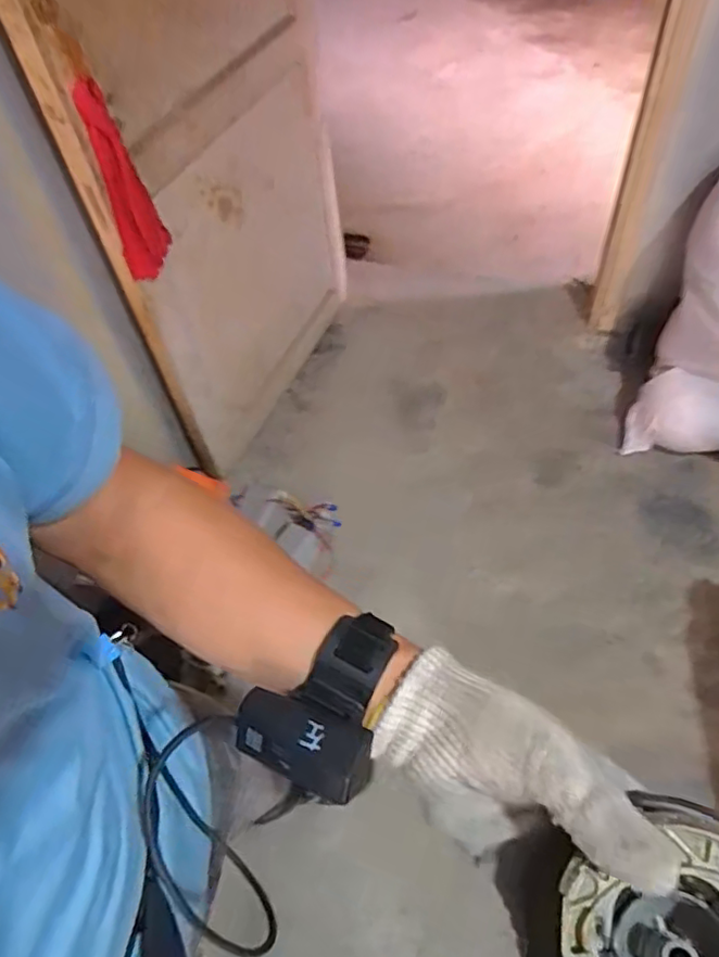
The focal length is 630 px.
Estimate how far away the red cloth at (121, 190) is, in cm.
103.0
